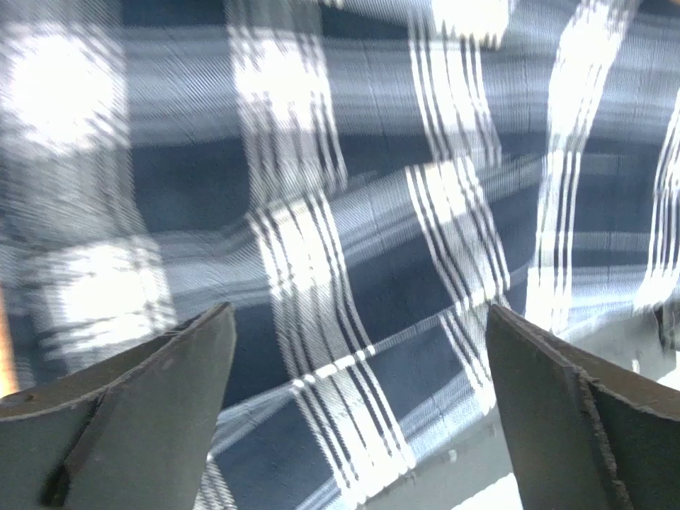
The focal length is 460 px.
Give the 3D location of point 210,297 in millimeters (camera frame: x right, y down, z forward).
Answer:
(-66, 22, 238)

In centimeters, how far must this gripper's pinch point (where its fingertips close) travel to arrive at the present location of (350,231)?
10.8

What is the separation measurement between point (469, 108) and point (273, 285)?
0.150 meters

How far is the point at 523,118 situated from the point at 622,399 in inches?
9.31

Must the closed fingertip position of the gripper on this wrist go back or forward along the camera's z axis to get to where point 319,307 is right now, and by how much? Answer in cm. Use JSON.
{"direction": "forward", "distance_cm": 10.5}

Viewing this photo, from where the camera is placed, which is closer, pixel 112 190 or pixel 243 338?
pixel 112 190

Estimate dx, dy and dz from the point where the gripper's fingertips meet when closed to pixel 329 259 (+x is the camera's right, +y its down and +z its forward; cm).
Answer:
(-1.2, -1.8, 10.1)

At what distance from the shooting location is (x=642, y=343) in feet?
1.199

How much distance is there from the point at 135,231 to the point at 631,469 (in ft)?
0.715

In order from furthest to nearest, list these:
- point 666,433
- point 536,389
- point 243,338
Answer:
point 243,338, point 536,389, point 666,433

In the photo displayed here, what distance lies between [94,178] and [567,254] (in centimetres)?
27.4

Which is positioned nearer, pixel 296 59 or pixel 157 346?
pixel 157 346

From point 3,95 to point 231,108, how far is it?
9.1cm

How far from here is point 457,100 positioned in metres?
0.260

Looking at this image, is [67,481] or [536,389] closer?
[67,481]

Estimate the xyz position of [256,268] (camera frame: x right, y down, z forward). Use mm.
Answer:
(-43, 7, 240)

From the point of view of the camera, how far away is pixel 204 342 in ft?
0.396

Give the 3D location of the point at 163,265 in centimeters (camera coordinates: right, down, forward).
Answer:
(-8.7, 0.5, 23.3)

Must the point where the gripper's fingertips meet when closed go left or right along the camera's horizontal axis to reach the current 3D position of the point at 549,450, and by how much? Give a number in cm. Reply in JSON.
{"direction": "right", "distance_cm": 3.8}

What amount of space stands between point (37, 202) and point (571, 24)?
30.2cm

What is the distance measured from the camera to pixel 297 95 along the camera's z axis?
0.231 metres

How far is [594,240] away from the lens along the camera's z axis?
29.5 cm

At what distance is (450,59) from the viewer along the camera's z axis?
0.828 ft

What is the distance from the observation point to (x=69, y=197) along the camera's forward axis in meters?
0.213

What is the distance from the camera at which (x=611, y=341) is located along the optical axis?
13.97 inches

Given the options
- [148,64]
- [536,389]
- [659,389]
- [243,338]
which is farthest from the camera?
[243,338]

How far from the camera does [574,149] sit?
285 mm
